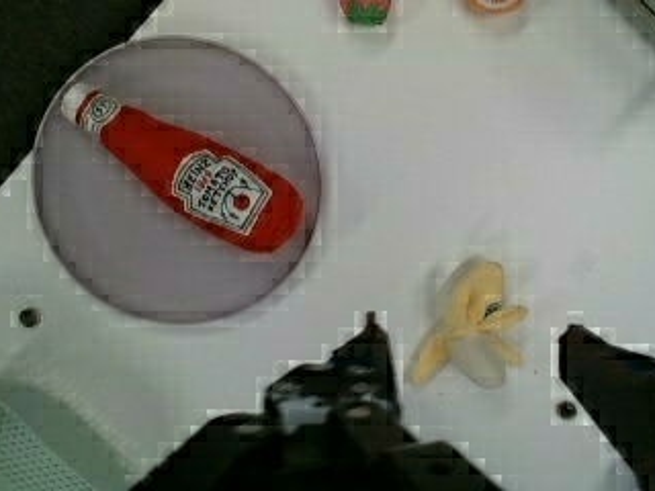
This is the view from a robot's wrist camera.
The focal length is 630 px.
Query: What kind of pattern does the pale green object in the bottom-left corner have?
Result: Small holes in a grid
Query: Calculate the distance from the ketchup bottle located at [185, 185] to the partly peeled banana located at [473, 324]. No need to be exact. Reply in plain English.
Result: 271 millimetres or so.
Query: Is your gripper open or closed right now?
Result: Open
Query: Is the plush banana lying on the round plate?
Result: No, the plush banana is lying directly on the white table surface.
